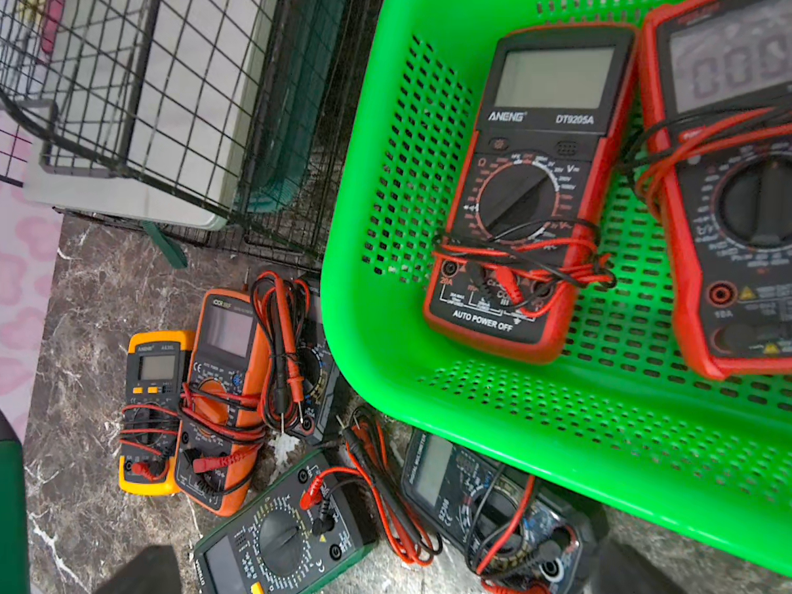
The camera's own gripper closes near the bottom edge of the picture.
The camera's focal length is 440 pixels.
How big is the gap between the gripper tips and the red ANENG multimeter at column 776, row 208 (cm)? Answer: 21.1 centimetres
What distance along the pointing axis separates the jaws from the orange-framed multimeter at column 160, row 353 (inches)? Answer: 11.8 inches
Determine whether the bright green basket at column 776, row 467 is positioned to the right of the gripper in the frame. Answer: yes
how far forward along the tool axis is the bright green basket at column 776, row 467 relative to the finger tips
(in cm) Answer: 8.1 centimetres
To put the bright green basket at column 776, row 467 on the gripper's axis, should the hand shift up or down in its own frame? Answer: down
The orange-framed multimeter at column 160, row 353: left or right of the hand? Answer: left
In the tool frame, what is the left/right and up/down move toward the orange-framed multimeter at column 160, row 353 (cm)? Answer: left 21.7 centimetres and down 12.8 centimetres
